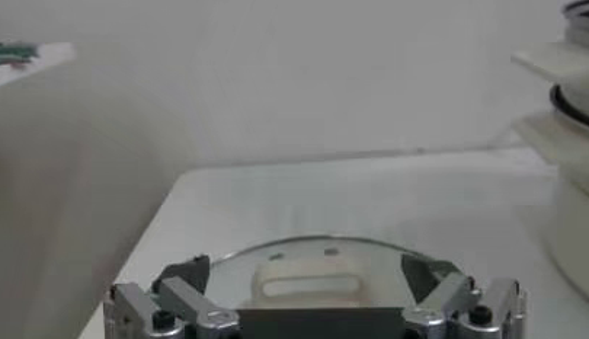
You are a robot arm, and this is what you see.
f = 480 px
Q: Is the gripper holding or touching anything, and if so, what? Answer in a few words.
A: It seems to be at a clear lid, but contact isn't clear
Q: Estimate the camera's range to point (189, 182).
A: approx. 67.7 cm
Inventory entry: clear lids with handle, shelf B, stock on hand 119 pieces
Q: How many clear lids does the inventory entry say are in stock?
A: 119 pieces
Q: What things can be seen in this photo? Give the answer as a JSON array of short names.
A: ["gripper", "clear lid with a cream handle", "white table", "stacked cream cookware with side handles", "white object with green and reddish items", "pale wall"]
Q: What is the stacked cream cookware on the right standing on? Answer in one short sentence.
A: The stacked cookware is standing on the white table.
